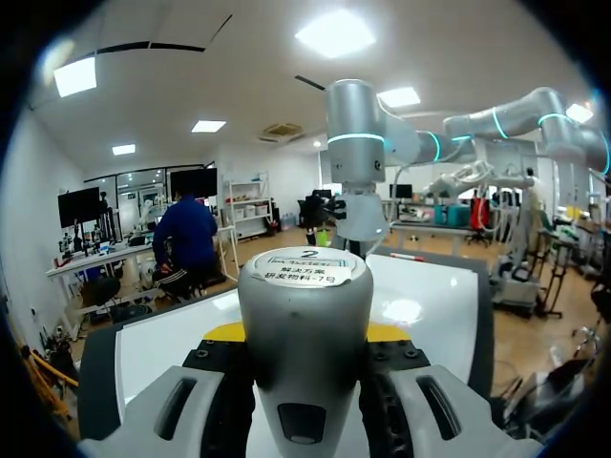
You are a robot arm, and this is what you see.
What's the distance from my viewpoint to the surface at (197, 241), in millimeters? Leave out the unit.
1499
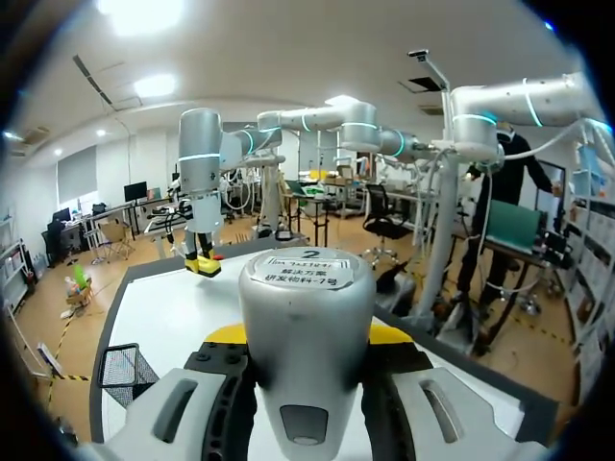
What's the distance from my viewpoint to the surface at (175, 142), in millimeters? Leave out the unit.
3691
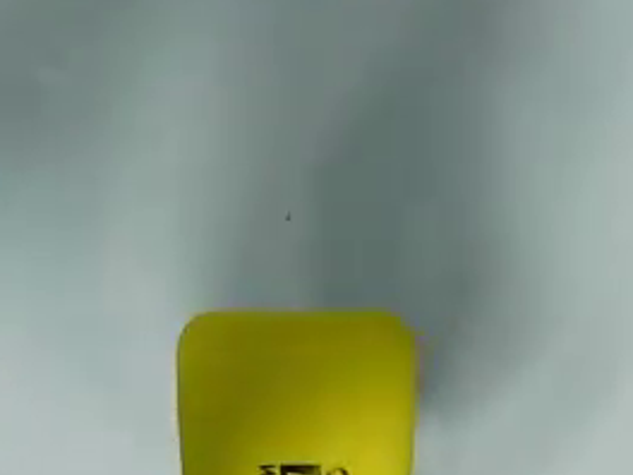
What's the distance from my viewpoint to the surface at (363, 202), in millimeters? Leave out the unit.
167
